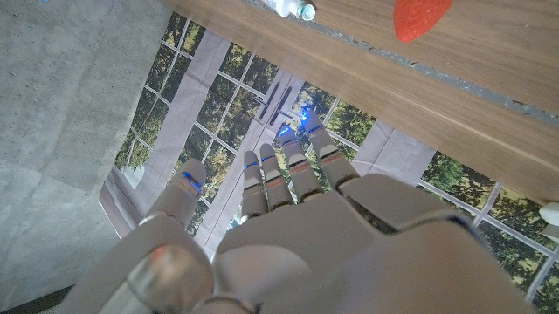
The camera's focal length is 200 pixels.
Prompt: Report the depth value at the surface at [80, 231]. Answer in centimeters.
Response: roughly 102.7 cm

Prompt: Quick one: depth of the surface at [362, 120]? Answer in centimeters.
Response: roughly 52.6 cm

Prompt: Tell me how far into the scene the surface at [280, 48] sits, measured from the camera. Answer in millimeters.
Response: roughly 484 mm

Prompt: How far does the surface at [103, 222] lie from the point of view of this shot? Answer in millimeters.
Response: roughly 1105 mm

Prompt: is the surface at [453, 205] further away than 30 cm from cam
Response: yep

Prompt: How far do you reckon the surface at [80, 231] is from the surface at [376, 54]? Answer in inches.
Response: roughly 57.6 in

